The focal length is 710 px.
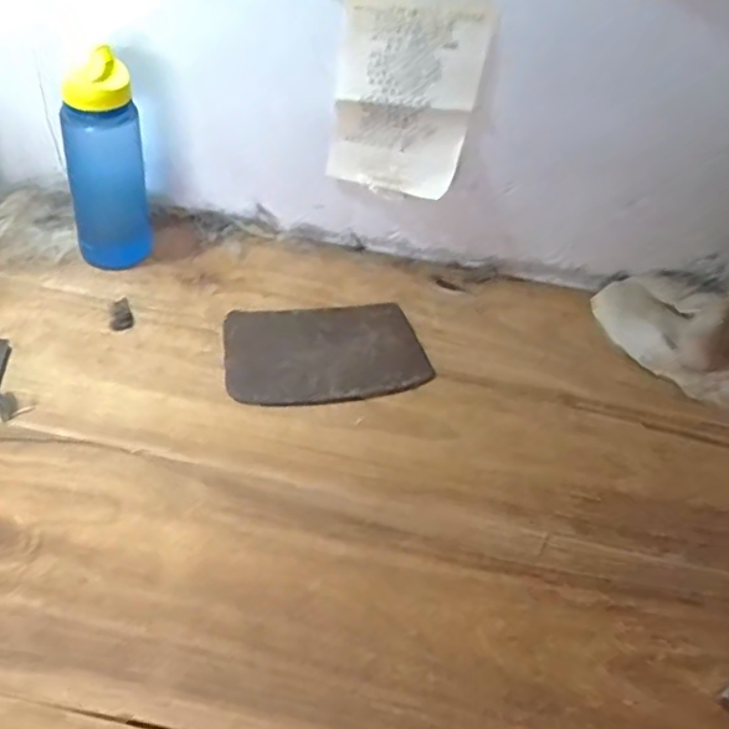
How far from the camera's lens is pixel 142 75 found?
0.744m

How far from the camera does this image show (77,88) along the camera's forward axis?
63.7 cm

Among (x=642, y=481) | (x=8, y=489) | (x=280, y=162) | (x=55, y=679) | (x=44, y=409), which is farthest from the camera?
(x=280, y=162)

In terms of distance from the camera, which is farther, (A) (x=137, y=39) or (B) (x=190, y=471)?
(A) (x=137, y=39)

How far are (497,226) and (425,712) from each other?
0.533 metres

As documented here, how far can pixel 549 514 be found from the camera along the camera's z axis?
0.656 meters

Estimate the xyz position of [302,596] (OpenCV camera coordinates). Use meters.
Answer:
(-0.051, 0.188, 0.563)

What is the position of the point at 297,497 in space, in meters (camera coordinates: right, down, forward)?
(-0.060, 0.117, 0.617)

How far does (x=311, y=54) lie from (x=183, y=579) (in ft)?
1.644

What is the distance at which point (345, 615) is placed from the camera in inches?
21.92

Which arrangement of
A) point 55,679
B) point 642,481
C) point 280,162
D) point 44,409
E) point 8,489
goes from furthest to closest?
point 280,162 > point 642,481 > point 44,409 > point 8,489 > point 55,679

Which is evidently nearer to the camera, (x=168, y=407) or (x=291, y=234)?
(x=168, y=407)

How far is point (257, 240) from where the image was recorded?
85.8 centimetres

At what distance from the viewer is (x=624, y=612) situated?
0.605 metres

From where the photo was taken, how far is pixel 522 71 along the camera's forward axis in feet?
2.331

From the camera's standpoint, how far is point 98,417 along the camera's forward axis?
0.630 meters

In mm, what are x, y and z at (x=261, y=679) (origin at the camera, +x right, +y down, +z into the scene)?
(-77, 234, 511)

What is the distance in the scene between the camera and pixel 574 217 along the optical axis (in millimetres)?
814

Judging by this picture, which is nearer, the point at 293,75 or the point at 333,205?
the point at 293,75

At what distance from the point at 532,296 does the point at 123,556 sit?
1.851ft

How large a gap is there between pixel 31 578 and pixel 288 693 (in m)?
0.222

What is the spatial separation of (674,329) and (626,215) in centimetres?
13.7

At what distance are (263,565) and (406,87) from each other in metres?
0.471
